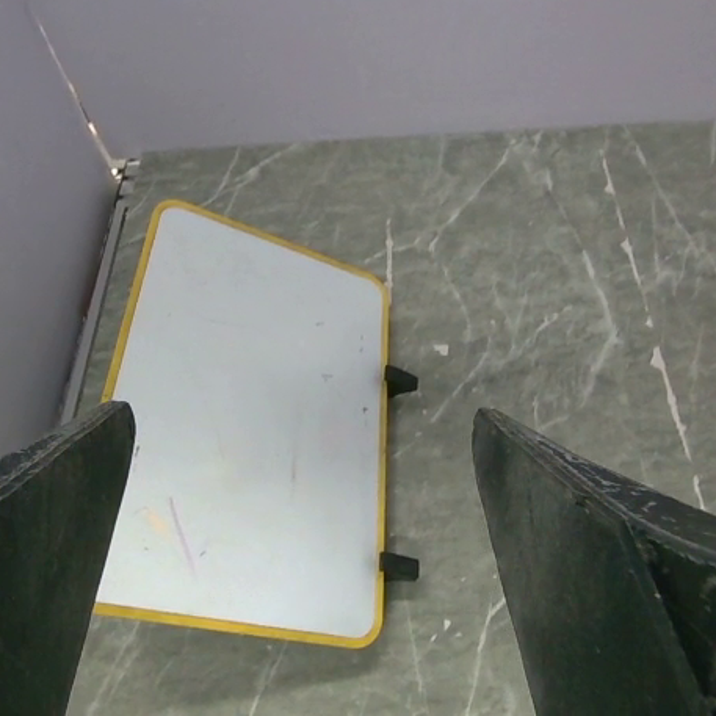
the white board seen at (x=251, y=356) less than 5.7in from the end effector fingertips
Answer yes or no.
No

